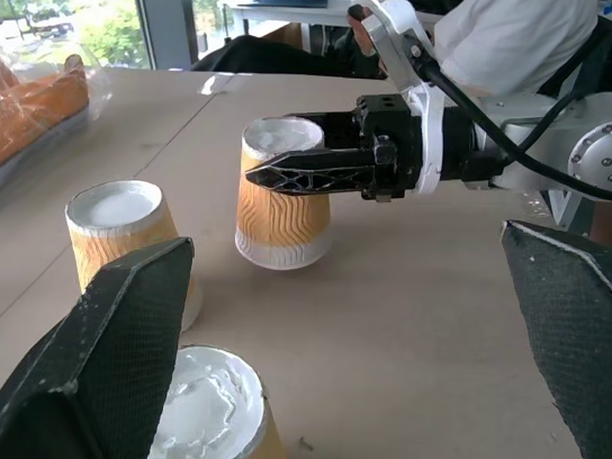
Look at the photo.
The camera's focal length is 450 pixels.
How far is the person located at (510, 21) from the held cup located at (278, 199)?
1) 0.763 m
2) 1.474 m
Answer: 1
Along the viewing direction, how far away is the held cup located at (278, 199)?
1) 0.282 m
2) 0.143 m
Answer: 1
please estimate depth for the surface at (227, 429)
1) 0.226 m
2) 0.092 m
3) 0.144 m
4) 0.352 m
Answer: 3
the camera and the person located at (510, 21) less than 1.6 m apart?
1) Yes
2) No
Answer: 1
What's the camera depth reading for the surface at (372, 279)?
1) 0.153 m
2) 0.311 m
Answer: 2
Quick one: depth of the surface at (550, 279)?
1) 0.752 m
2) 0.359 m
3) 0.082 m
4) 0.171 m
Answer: 3
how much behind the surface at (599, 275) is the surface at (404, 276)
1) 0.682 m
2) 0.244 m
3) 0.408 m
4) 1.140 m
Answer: 2
